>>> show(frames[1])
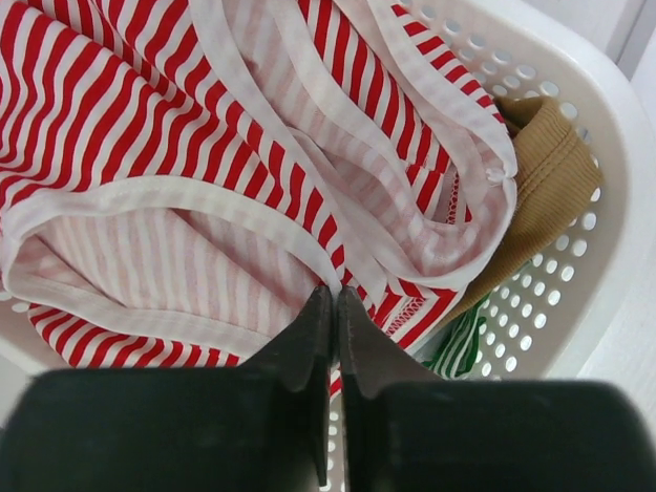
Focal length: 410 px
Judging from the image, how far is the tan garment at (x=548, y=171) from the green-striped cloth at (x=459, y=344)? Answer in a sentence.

The 3D distance between the tan garment at (x=548, y=171) and the green-striped cloth at (x=459, y=344) comes to 9.0 centimeters.

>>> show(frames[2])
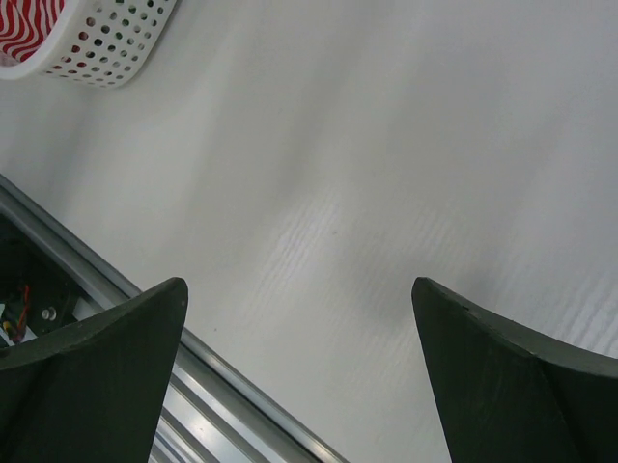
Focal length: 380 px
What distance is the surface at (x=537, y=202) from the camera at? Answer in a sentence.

In this image, the depth of the surface at (x=537, y=202) is roughly 19.9 centimeters.

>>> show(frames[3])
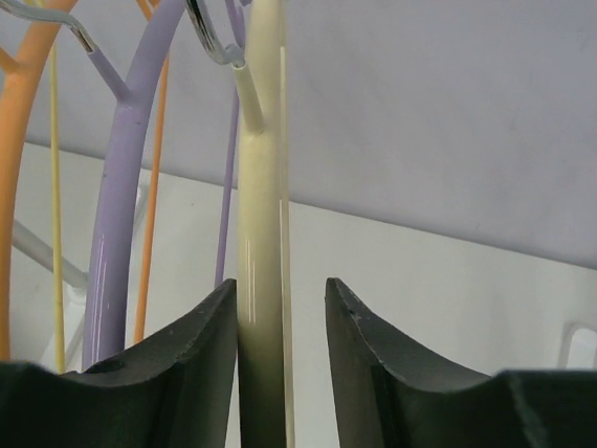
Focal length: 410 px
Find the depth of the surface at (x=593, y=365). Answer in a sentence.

From the viewpoint of this photo, the surface at (x=593, y=365) is 52.3 centimeters away.

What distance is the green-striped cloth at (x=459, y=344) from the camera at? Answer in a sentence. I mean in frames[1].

The estimated depth of the green-striped cloth at (x=459, y=344) from the camera is 19.8 centimeters.

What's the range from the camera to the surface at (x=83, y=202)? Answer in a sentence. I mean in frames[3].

The surface at (x=83, y=202) is at a depth of 69.7 centimeters.

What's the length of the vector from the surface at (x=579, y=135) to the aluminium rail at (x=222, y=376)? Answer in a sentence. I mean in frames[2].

The actual distance between the surface at (x=579, y=135) and the aluminium rail at (x=222, y=376) is close to 27.7 centimeters.

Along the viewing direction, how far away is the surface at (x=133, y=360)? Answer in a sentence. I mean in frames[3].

The range from the camera to the surface at (x=133, y=360) is 7.5 centimeters.

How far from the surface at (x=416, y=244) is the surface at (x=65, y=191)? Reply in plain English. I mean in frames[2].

Straight-line distance, the surface at (x=65, y=191) to the surface at (x=416, y=244): 35.3 centimeters.

